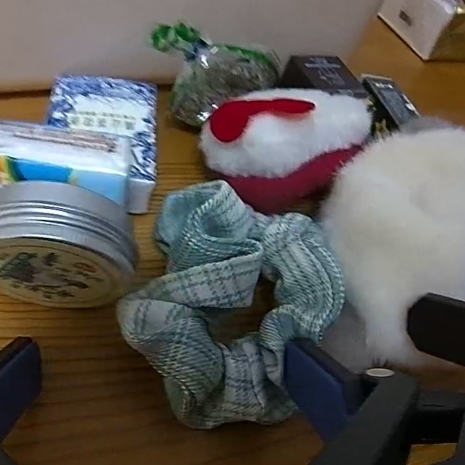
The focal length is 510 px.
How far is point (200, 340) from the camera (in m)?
0.145
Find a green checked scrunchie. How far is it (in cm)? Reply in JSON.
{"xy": [219, 246], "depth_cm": 15.5}
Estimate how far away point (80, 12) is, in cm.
20.1
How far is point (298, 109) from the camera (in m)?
0.181
